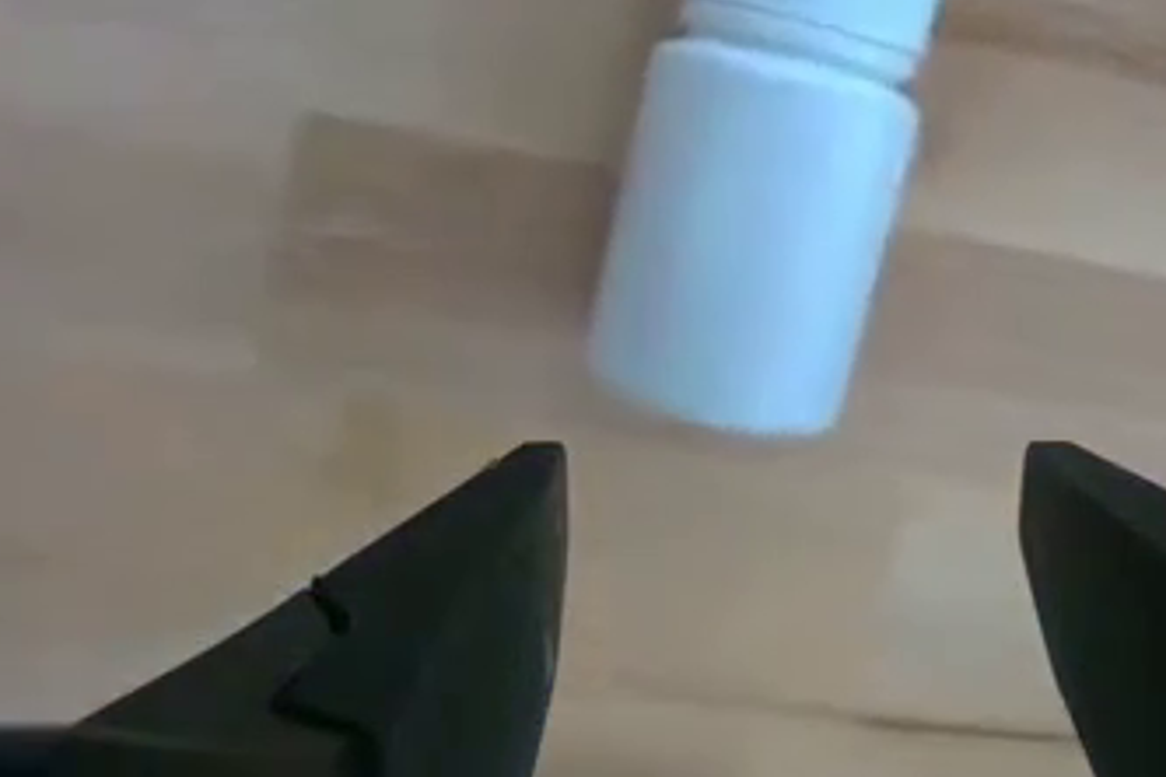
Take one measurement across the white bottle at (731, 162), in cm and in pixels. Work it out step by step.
Real size ≈ 4.1 cm
Endpoints: (636, 140), (899, 201)
Apparent size = √((899 - 636)² + (201 - 140)²) = 270 px
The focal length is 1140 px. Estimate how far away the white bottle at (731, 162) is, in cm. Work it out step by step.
Depth = focal length × real size / apparent size = 1140 × 4.1 / 270 = 17.3 cm
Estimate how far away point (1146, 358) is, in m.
0.221
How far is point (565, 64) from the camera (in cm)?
18.4
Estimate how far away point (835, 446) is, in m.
0.211
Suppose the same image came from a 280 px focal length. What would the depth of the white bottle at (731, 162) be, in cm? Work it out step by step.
Depth = focal length × real size / apparent size = 280 × 4.1 / 270 = 4.3 cm
